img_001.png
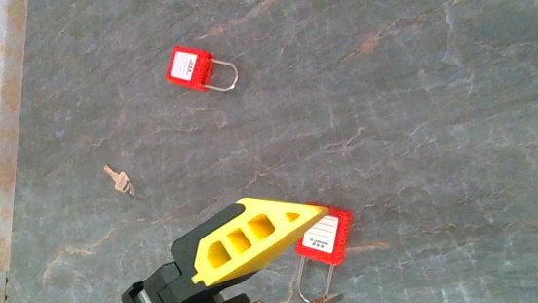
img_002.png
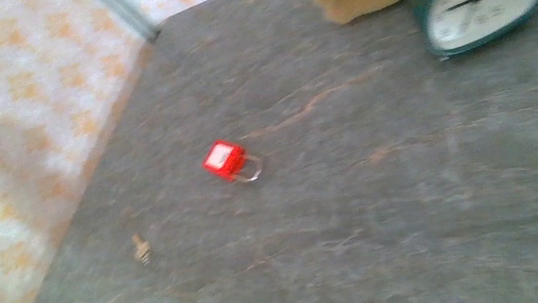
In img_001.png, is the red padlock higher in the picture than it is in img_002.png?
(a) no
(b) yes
(b) yes
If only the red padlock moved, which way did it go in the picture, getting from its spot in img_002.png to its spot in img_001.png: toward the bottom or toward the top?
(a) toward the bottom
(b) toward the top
(b) toward the top
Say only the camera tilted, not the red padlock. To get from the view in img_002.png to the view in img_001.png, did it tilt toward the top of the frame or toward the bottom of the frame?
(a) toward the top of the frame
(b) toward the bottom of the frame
(b) toward the bottom of the frame
